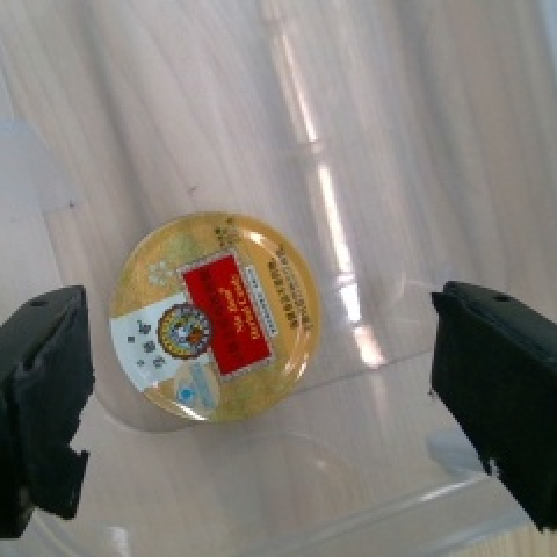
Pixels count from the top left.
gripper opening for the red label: 0.015 m
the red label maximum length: 0.035 m
